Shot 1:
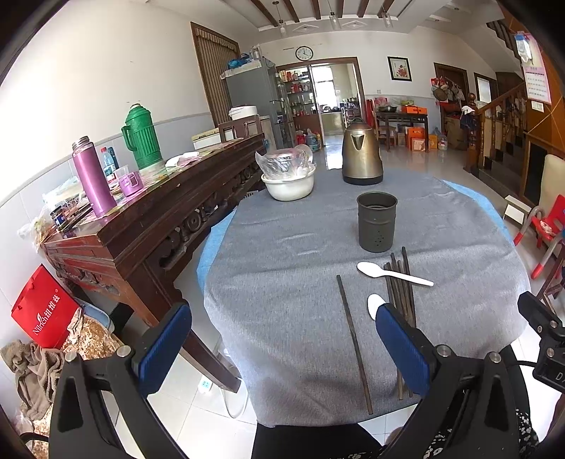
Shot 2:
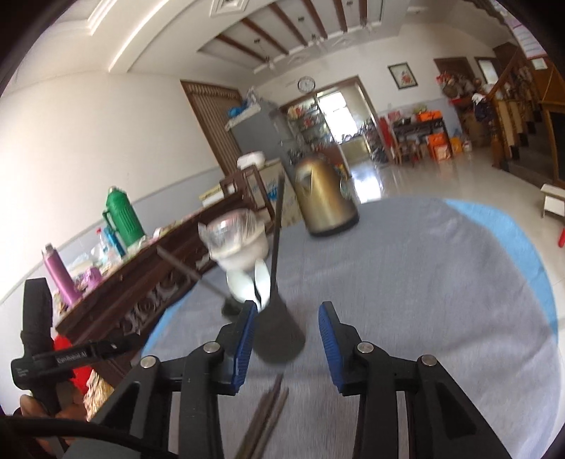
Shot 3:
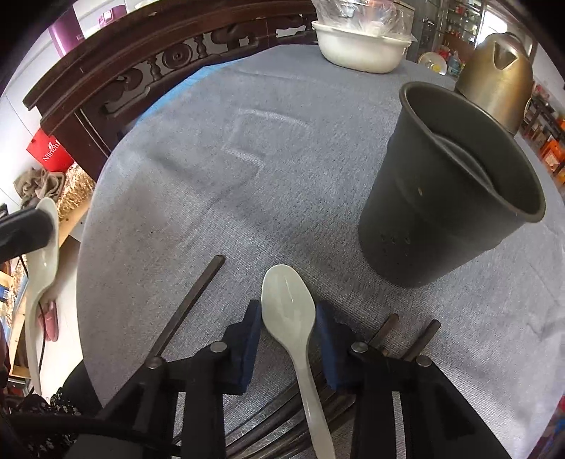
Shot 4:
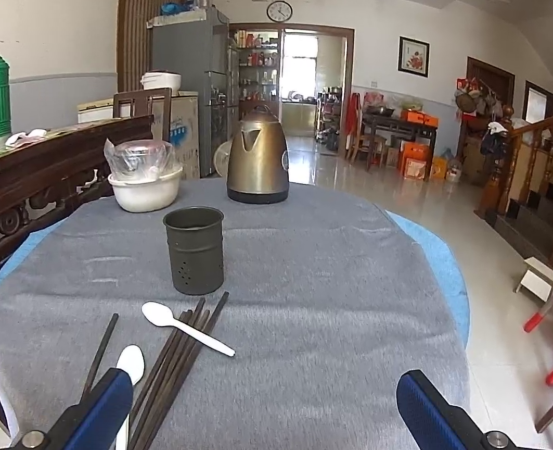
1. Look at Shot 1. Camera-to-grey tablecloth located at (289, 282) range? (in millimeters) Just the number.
389
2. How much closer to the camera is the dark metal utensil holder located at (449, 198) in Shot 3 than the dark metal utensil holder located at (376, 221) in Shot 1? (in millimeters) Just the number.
312
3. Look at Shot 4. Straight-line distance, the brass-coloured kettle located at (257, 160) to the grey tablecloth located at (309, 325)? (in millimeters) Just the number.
454
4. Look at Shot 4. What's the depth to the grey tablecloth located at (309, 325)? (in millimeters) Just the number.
374
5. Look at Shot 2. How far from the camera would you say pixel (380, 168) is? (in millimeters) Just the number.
3841
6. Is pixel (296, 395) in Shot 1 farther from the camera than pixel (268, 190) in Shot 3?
yes
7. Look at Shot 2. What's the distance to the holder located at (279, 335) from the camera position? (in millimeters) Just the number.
253
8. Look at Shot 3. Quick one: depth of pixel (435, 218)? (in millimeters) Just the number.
66
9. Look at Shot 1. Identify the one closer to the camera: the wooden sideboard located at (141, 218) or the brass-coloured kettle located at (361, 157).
wooden sideboard
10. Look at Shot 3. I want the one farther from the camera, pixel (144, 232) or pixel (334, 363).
pixel (144, 232)
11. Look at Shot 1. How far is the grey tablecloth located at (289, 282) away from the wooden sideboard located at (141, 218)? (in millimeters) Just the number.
318
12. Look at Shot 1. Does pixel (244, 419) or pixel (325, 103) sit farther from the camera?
pixel (325, 103)
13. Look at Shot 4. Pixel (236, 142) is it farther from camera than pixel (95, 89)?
no
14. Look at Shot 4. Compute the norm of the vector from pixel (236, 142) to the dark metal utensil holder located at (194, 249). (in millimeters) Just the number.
417
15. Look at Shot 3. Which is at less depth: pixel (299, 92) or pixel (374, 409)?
pixel (374, 409)
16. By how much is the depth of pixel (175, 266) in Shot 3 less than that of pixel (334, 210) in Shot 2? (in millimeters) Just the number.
397
